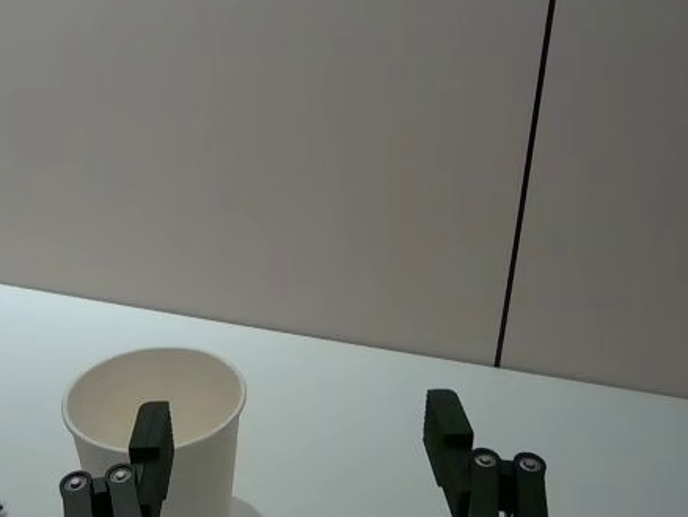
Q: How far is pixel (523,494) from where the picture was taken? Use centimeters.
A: Depth: 13.5 cm.
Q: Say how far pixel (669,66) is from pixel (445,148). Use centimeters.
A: approx 15.6 cm
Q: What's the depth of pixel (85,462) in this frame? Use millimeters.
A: Estimated at 271 mm.
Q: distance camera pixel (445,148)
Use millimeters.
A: 483 mm or so.
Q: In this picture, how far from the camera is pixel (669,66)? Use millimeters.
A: Approximately 428 mm.
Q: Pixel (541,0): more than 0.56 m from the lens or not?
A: No
